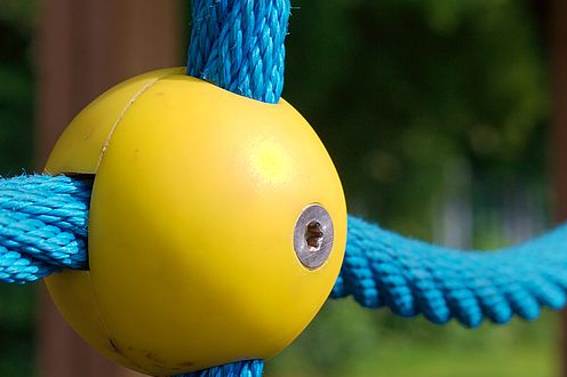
the yellow plastic ball @ column 197, row 225 physical width ... 5.1 cm
the metal screw head @ column 313, row 237 maximum length ... 1.1 cm
viewer distance to the yellow plastic ball @ column 197, row 225 ... 28.7 cm
viewer distance to the metal screw head @ column 313, row 237 ... 30.1 cm
